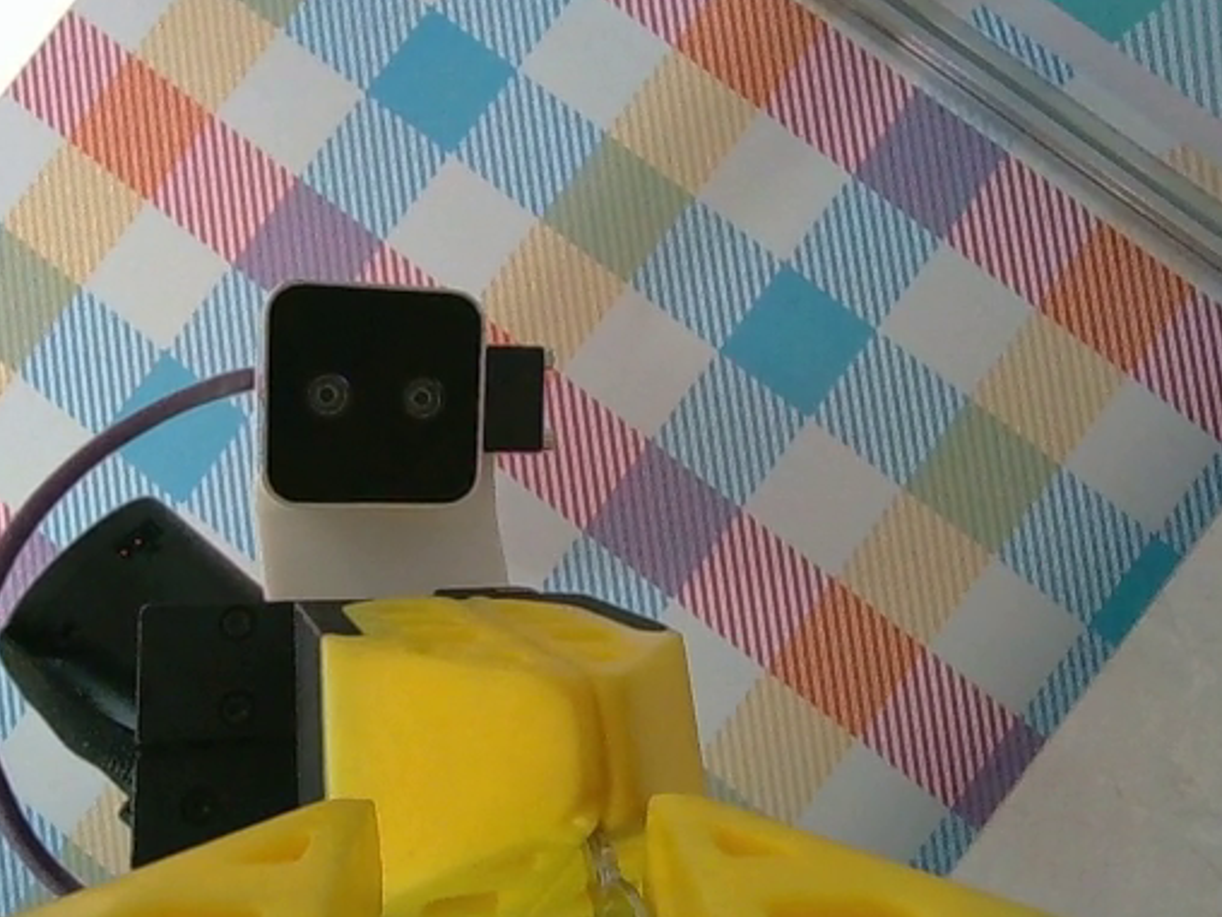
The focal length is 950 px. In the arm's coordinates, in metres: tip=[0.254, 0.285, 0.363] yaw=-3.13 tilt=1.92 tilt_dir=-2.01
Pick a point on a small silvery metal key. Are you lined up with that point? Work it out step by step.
Small silvery metal key: pixel (619, 915)
Going straight down, the gripper lands at: (528, 859)
Offset right in the picture ≈ 0.001 m
Offset up in the picture ≈ 0.004 m
Picture right, in the arm's axes = (cos(yaw), sin(yaw)) = (cos(-3.13), sin(-3.13)) = (-1.000, -0.012)
Picture up, in the arm's axes = (-sin(yaw), cos(yaw)) = (0.012, -1.000)
Move = offset right * picture right + offset up * picture up = 0.001 * (-1.000, -0.012) + 0.004 * (0.012, -1.000) = (-0.001, -0.004) m
Goal = tip + move = (0.254, 0.285) + (-0.001, -0.004) = (0.253, 0.281) m
Distance to move = sqrt((-0.001)^2 + (-0.004)^2) = 0.004 m
Lined up (within 0.02 m)? 0.004 < 0.02, so yes
